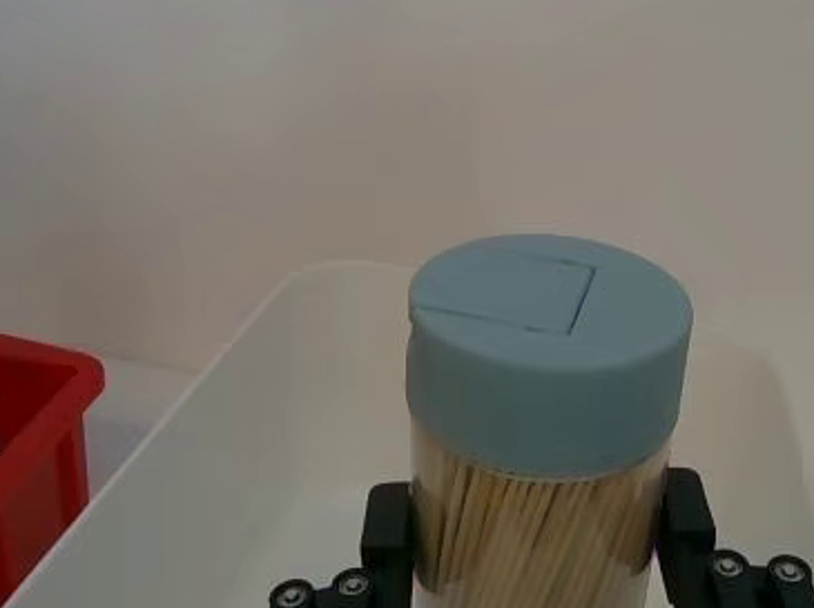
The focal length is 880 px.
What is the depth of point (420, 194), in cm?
41.4
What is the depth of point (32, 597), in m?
0.209
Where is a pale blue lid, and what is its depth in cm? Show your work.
Pixel: (549, 341)
Edge pixels: (409, 345), (682, 366)
Apparent size = √((682 − 409)² + (366 − 345)²) = 274 px
Physical size ≈ 4.2 cm
Depth = focal length × physical size / apparent size = 880 × 4.2 / 274 = 13.5 cm
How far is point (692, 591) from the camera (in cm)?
14.0
